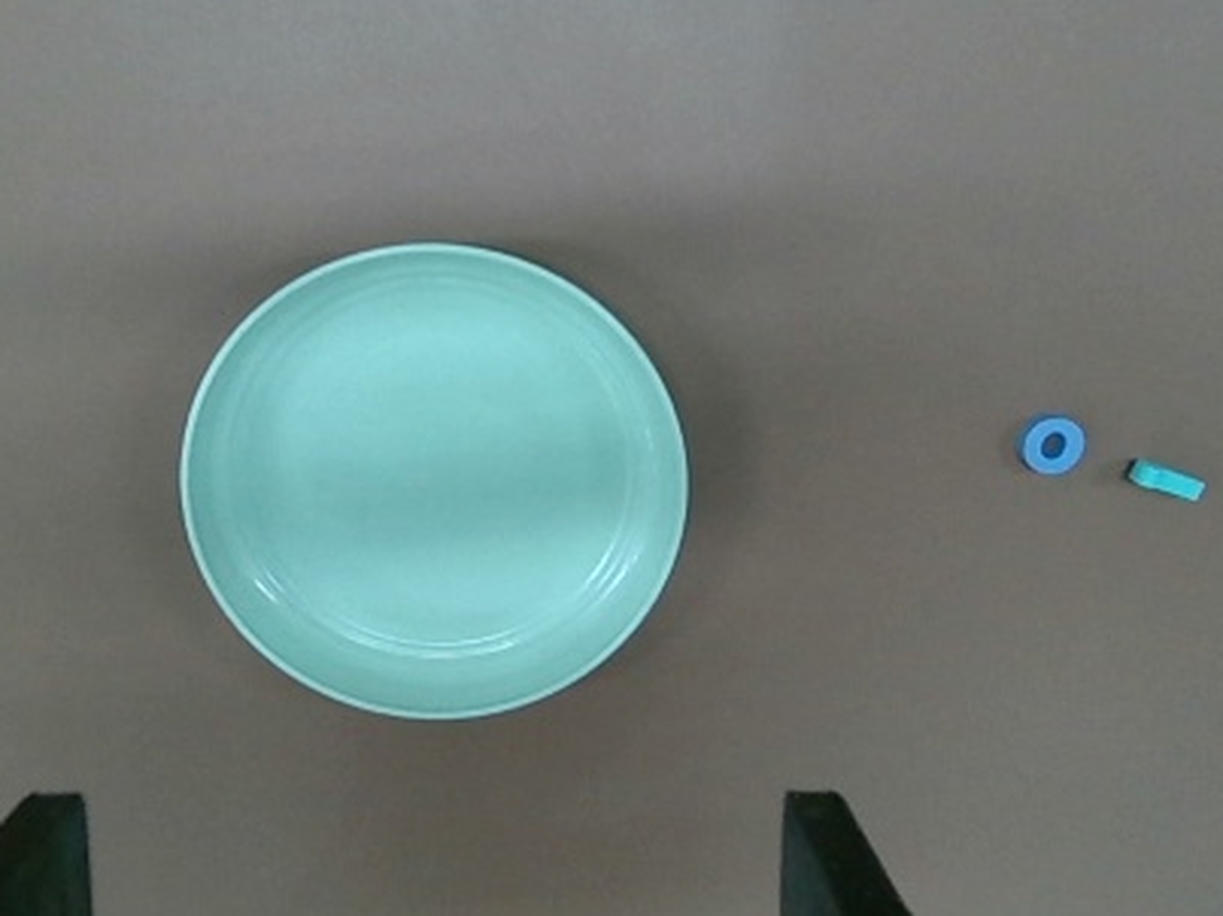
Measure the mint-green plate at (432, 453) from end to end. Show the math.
Real size ≈ 19.8 cm
Endpoints: (180, 482), (684, 482)
Size in the image = 684 - 180 = 504 px
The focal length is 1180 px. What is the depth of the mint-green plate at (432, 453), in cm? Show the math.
Depth = focal length × real size / size in the image = 1180 × 19.8 / 504 = 46.4 cm
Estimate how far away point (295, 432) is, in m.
0.48
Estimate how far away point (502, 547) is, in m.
0.49
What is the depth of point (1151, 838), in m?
0.53
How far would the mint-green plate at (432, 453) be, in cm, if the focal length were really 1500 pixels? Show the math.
Depth = focal length × real size / size in the image = 1500 × 19.8 / 504 = 58.9 cm
